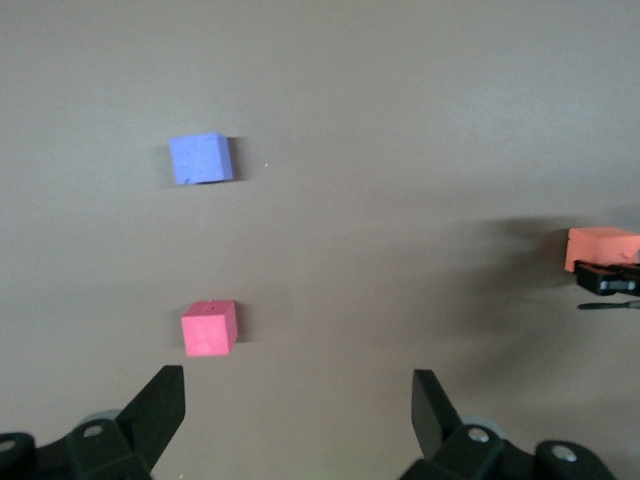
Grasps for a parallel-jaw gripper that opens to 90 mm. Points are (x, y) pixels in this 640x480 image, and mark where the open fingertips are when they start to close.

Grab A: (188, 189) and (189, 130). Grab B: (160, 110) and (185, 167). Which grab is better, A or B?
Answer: A

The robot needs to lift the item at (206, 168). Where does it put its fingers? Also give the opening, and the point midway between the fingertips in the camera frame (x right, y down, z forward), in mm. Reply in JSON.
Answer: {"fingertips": [[187, 190], [209, 126]], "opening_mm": 89, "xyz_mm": [-166, -114, 515]}

